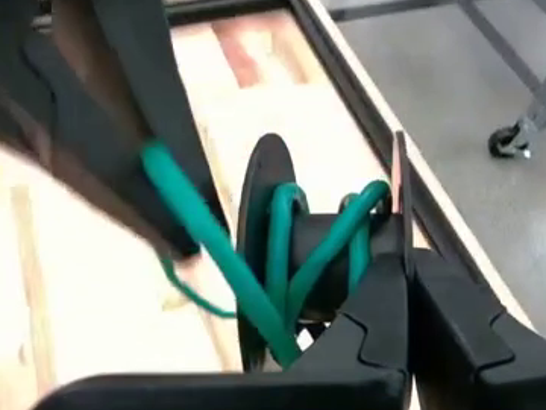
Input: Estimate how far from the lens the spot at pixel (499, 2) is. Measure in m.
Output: Approximately 1.93 meters.
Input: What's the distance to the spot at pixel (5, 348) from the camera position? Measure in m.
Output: Approximately 0.38 meters.
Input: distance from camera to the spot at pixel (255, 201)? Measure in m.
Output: Approximately 0.12 meters.
